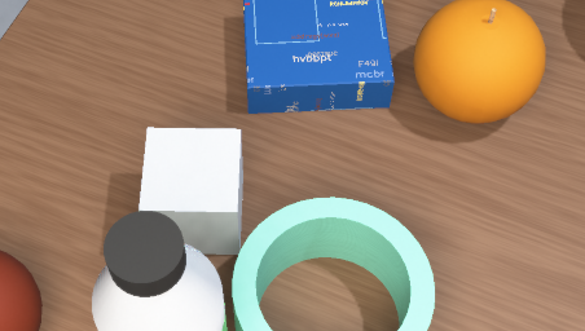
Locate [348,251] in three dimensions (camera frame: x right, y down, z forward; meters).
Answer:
(0.030, 0.047, 0.514)

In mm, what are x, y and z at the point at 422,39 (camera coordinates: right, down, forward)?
(74, -72, 543)

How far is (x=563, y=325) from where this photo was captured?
0.508 metres

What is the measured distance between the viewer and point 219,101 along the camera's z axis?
0.578m

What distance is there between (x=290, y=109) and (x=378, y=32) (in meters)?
0.070

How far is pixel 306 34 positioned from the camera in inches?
22.42

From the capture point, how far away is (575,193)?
21.64 inches

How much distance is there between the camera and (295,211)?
485mm

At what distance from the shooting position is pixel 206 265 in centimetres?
38.7

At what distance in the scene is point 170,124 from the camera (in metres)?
0.568

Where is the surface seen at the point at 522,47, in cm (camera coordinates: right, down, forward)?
(12.5, -6.5, 52.3)

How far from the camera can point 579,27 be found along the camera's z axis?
0.612 metres

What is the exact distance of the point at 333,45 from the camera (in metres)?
0.565
